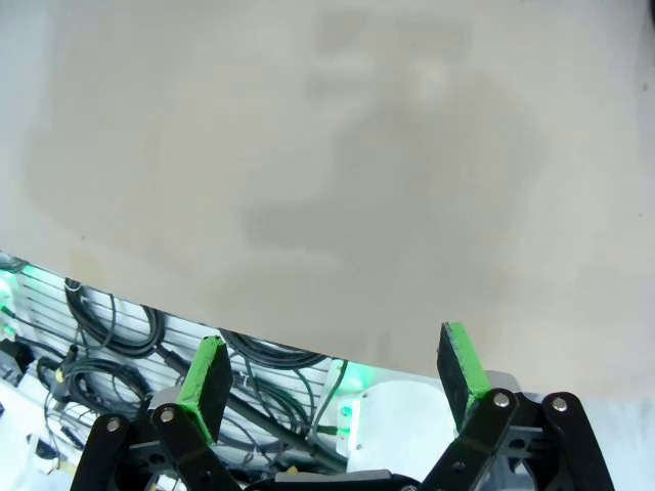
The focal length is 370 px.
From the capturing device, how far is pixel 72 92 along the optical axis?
20.3cm

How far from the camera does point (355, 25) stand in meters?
0.170

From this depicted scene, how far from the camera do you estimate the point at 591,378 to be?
0.270m

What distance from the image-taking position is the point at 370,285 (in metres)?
0.249

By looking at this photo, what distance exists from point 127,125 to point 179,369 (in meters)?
0.398

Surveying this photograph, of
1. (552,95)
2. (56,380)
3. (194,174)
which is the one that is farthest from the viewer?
(56,380)

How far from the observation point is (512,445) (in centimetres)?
8.7

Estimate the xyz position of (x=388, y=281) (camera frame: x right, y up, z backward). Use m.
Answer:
(0.040, -0.018, -0.246)

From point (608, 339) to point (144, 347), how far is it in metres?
0.587

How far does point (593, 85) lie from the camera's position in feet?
0.531

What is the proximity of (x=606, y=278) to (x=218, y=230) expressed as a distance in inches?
11.17

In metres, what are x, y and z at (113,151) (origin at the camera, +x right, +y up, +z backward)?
(-0.151, 0.072, -0.223)

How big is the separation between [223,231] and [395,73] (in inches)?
5.83

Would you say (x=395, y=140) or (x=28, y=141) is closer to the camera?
(x=395, y=140)

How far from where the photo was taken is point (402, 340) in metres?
0.269

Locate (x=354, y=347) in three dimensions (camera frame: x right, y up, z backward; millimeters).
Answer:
(20, -71, -278)

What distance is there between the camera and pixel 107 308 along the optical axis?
0.507 metres

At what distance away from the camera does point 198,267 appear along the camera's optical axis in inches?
10.27

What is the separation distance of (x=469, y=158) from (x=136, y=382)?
632 millimetres

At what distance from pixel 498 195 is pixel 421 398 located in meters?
0.348

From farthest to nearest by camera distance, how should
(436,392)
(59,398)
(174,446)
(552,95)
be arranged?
(59,398) → (436,392) → (552,95) → (174,446)

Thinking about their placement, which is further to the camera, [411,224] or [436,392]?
[436,392]

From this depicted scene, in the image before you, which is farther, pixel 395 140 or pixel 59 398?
pixel 59 398
